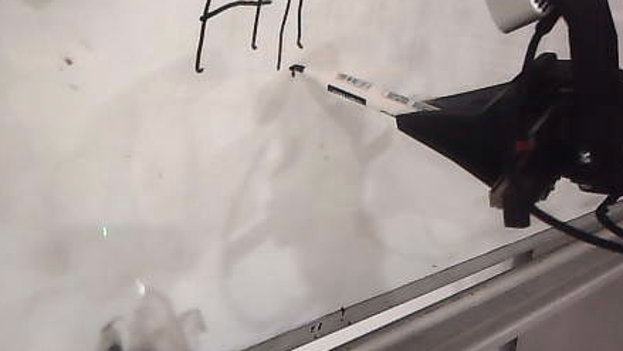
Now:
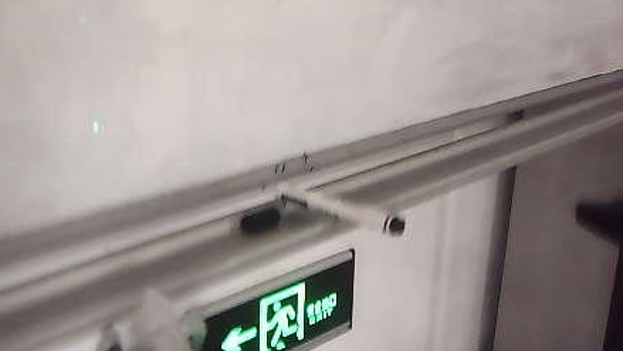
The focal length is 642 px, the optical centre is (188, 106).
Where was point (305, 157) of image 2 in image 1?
[342, 311]
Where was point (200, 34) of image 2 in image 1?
[247, 199]
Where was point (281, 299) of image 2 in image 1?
out of view
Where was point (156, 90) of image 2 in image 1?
[198, 259]
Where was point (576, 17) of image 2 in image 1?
hidden
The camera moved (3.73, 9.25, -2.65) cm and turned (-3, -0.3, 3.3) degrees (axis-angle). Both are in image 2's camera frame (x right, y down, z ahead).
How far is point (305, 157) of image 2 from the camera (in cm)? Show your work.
Same point in image 1: (342, 311)
Lens distortion: small
With the camera's turn undone = (342, 311) rotated by (3, 0.3, -3.3) degrees = (354, 266)
Shift in y = 266 − 157 = 109 px
Pixels from centre = 266 − 106 = 160 px
Depth = (focal length × move down − pixels from centre × move ahead) / shift = (642 × 9.25 − 160 × (-2.65)) / 109 = (5938.5 − (-424)) / 109 = 6362.5 / 109 = 58.4 cm
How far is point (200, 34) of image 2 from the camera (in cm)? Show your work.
Same point in image 1: (247, 199)
Lens distortion: small
With the camera's turn undone = (247, 199) rotated by (3, 0.3, -3.3) degrees = (254, 161)
Shift in y = 161 − 34 = 127 px
Pixels from centre = 161 − 106 = 55 px
Depth = (focal length × move down − pixels from centre × move ahead) / shift = (642 × 9.25 − 55 × (-2.65)) / 127 = (5938.5 − (-145.75)) / 127 = 6084.25 / 127 = 47.9 cm
